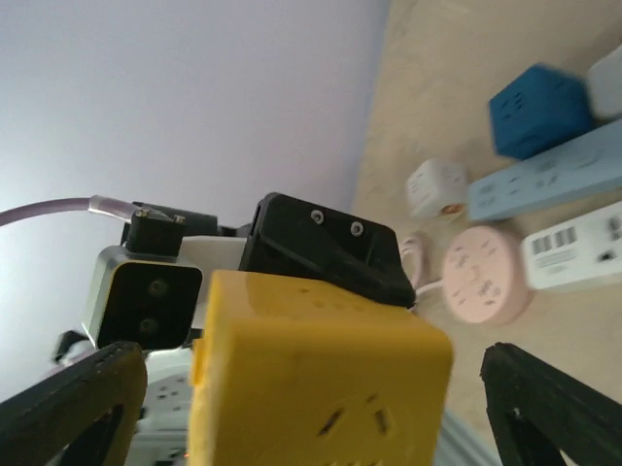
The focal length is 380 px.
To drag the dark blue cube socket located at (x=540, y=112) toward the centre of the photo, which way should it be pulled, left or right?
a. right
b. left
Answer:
b
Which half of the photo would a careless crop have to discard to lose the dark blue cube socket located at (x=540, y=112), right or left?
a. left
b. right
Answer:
b
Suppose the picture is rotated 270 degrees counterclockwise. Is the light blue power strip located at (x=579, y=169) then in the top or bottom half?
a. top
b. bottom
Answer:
b
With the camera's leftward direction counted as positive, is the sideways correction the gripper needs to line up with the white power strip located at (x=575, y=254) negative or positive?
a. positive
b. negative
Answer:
b
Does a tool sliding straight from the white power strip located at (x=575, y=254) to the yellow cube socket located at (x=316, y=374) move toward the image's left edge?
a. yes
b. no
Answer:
a
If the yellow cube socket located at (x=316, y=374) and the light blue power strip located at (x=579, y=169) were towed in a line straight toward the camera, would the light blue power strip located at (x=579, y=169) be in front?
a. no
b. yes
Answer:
a
